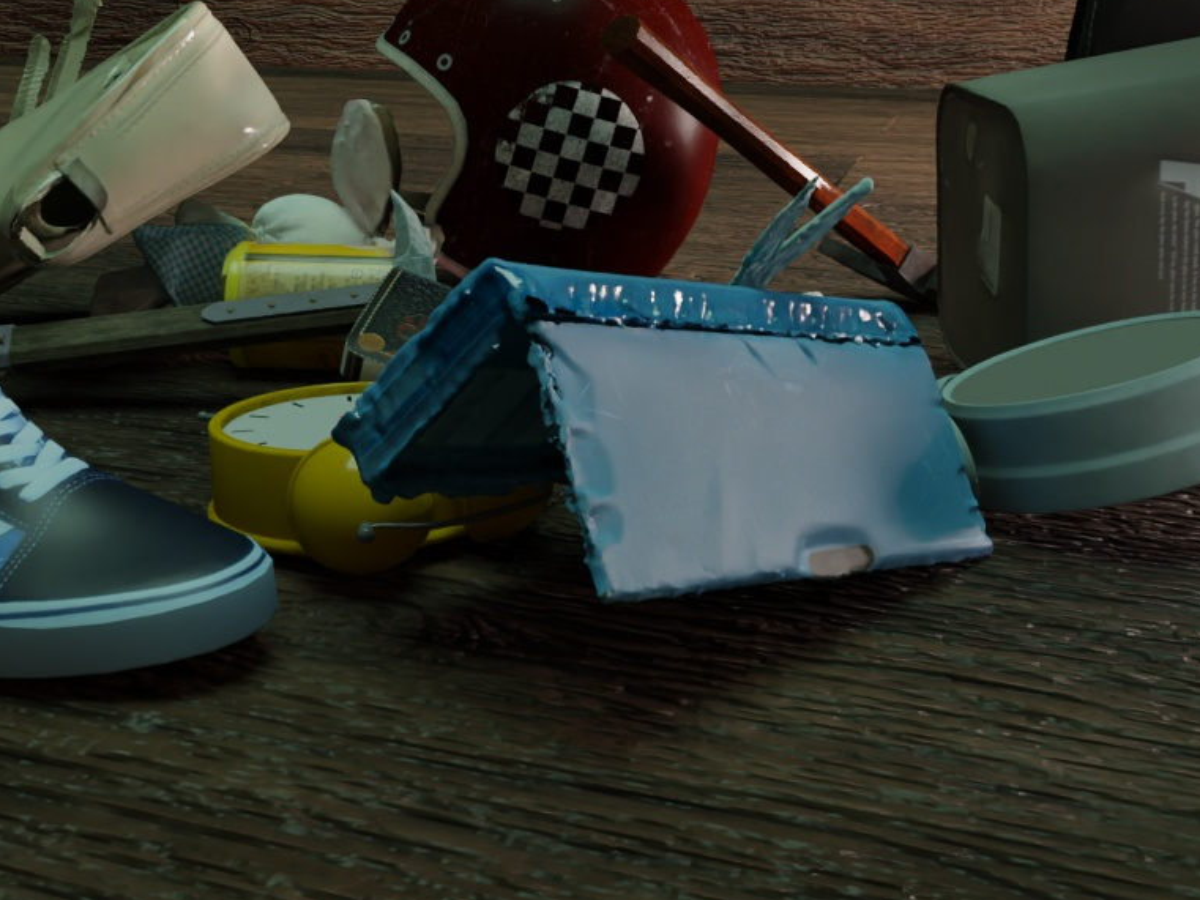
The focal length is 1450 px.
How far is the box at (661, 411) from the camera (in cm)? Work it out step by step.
Edge pixels: (332, 435), (978, 502)
Physical size across the line of sight ≈ 21.7 cm
Size in the image = √((978 - 332)² + (502 - 435)²) = 649 px
Distance from the camera = focal length · physical size / size in the image = 1450 · 21.7 / 649 = 48.5 cm
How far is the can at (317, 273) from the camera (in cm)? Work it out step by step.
Edge pixels: (222, 265), (392, 265)
Physical size across the line of sight ≈ 8.9 cm
Size in the image = 392 - 222 = 170 px
Distance from the camera = focal length · physical size / size in the image = 1450 · 8.9 / 170 = 75.9 cm
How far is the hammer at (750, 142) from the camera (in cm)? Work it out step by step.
Edge pixels: (603, 33), (935, 299)
Physical size across the line of sight ≈ 24.7 cm
Size in the image = √((935 - 603)² + (299 - 33)²) = 425 px
Distance from the camera = focal length · physical size / size in the image = 1450 · 24.7 / 425 = 84.3 cm
